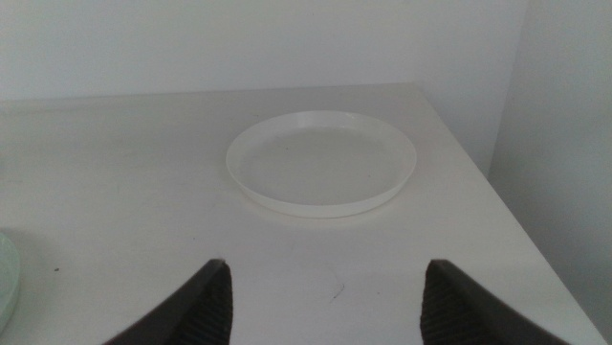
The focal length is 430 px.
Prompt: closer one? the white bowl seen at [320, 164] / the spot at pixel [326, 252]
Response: The spot at pixel [326, 252].

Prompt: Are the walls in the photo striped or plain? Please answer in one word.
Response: Plain

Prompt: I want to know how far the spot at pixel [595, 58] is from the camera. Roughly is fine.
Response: 18 inches.

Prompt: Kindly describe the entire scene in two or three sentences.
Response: A shallow, round white dish lies towards the back of a pale surface bordered by light-coloured walls. Part of a pale green, rounded object is visible at the left edge, and a few small dark marks appear on the surface. Two dark, blurred gripper fingers extend into view from the bottom.

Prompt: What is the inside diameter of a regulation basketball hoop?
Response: A regulation basketball hoop has an inside diameter of 18 inches, or approximately 46 centimetres.

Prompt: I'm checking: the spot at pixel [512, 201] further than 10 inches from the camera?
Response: Yes.

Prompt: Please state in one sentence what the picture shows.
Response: The picture shows a shallow, round white dish resting on a pale surface, with two dark gripper fingers in the foreground.

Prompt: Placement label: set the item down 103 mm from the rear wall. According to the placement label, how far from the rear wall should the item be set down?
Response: The item should be set down 103 mm from the rear wall.

